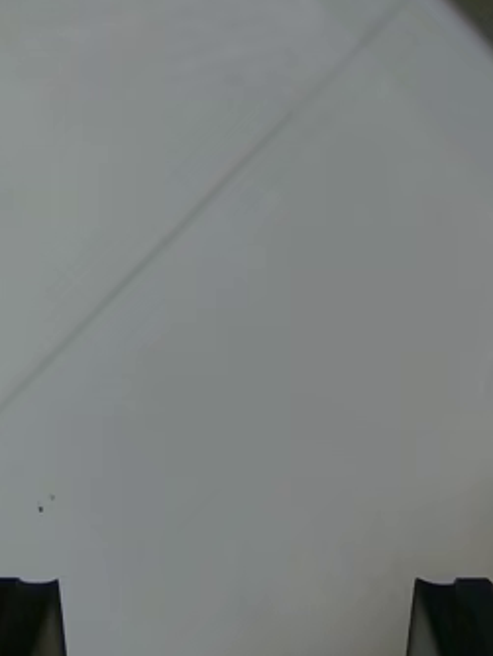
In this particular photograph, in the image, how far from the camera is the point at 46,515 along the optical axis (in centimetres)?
29.2

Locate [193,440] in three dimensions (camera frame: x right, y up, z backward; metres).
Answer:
(-0.019, -0.039, -0.283)

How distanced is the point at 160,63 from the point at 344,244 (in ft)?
0.304

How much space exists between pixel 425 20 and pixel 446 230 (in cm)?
7.5

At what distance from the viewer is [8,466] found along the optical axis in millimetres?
290

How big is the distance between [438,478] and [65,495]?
133 mm

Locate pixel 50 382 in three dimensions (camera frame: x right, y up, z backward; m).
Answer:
(-0.071, -0.019, -0.285)

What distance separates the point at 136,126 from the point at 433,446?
0.154 meters

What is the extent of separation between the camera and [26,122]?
27.5 centimetres

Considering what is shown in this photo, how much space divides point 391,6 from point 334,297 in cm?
10.5

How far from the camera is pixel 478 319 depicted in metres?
0.272

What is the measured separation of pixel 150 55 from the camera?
27.0cm

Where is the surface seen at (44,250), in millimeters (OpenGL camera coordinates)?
(-73, 28, -280)

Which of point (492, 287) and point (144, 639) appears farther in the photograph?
point (144, 639)

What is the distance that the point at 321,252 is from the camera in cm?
27.3

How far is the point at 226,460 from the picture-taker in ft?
0.928

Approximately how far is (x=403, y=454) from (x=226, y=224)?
10.1 cm

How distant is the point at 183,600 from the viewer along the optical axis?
0.291 m

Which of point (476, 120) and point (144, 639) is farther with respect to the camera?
point (144, 639)

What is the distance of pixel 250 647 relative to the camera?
0.291 metres
